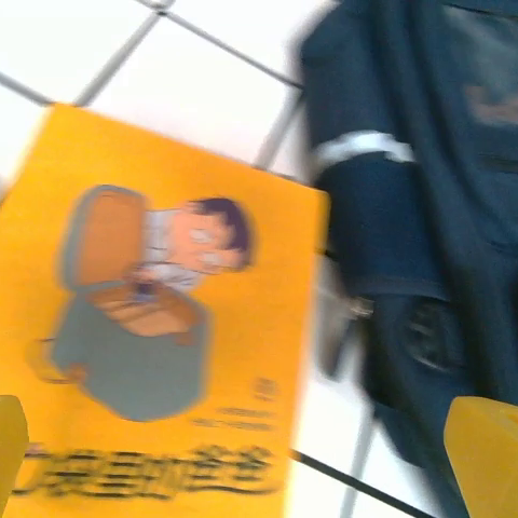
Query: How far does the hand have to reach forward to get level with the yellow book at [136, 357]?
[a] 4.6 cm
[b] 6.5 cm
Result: [b] 6.5 cm
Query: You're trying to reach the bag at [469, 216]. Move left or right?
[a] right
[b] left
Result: [a] right
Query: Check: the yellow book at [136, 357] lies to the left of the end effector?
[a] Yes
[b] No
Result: [a] Yes
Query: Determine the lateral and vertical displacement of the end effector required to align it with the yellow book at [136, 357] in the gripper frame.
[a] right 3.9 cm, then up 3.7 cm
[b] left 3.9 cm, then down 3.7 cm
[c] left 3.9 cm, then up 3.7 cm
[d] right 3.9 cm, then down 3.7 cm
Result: [b] left 3.9 cm, then down 3.7 cm
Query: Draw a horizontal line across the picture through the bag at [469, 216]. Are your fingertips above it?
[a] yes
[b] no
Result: [b] no
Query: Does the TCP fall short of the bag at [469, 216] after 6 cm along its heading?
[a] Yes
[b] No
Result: [a] Yes
